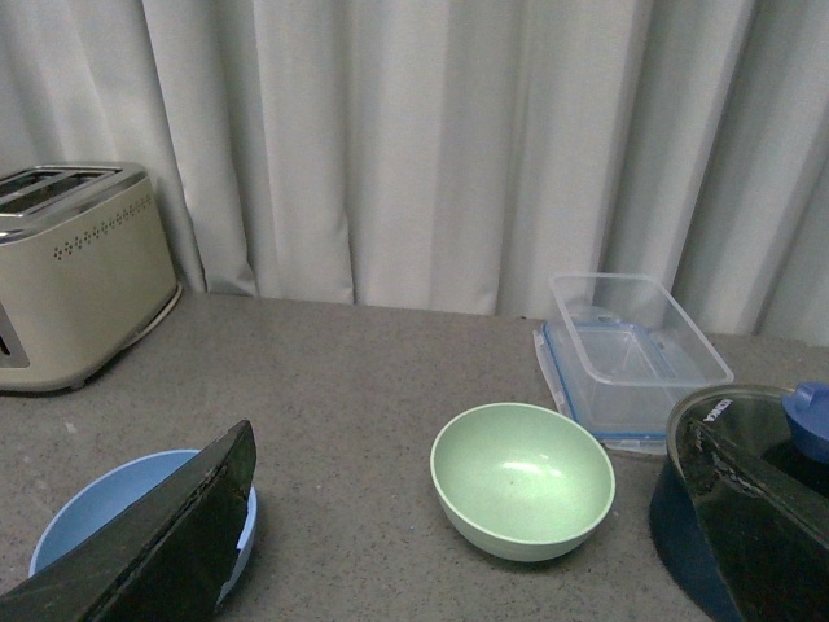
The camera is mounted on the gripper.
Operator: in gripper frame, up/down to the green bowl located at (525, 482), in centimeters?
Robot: Move 26.5 cm down.
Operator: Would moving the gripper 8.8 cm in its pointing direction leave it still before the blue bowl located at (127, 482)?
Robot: yes
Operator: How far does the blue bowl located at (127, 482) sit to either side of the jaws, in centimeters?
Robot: I'd say 22.2 cm to the left.
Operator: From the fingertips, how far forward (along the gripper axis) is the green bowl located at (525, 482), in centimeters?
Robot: About 22.7 cm along the axis.
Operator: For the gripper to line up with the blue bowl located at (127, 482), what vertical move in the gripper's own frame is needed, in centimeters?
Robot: You need 22.6 cm down.
